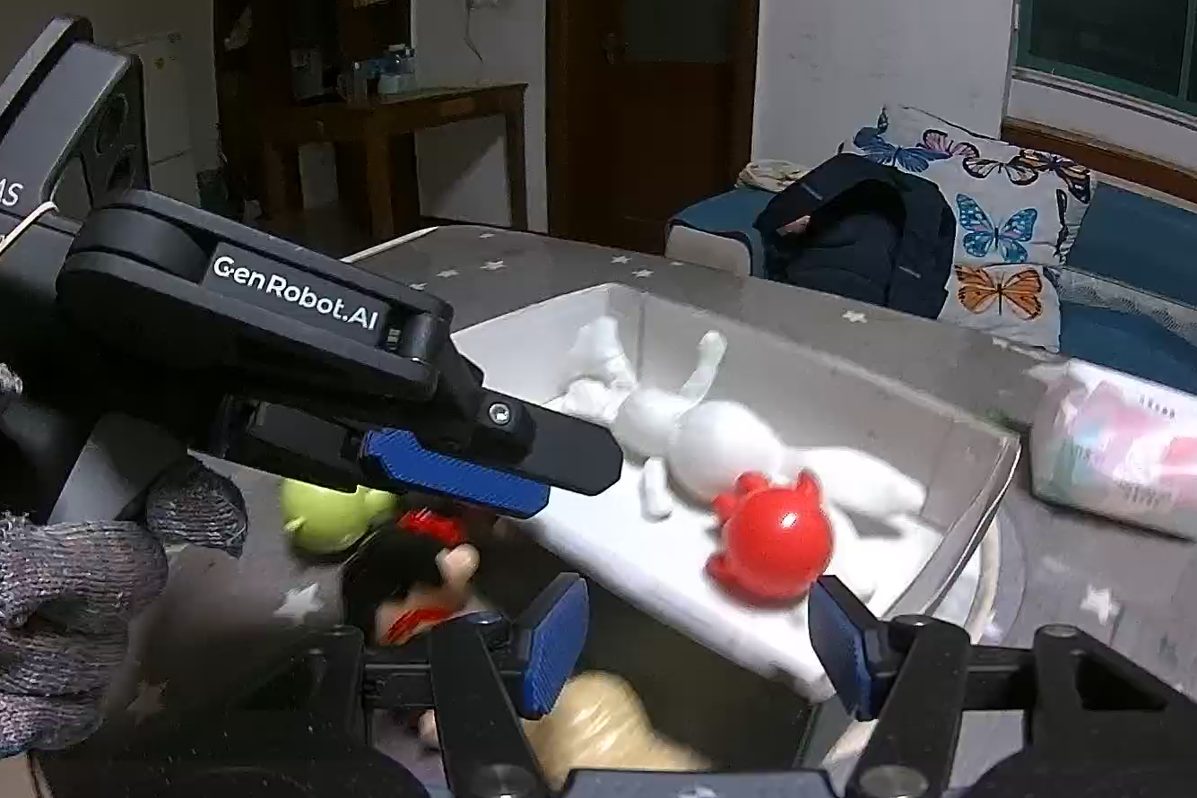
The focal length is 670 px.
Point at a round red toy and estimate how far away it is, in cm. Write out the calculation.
Position in the image: (778, 541)
Edges: (770, 482), (770, 604)
Apparent span = 604 − 482 = 122 px
Real span ≈ 5.3 cm
Distance from the camera = focal length × real span / apparent span = 670 × 5.3 / 122 = 29.1 cm
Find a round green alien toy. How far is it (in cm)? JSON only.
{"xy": [325, 520], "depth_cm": 28.2}
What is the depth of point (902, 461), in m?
0.340
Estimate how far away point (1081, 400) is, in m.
0.341
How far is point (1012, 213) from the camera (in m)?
1.438
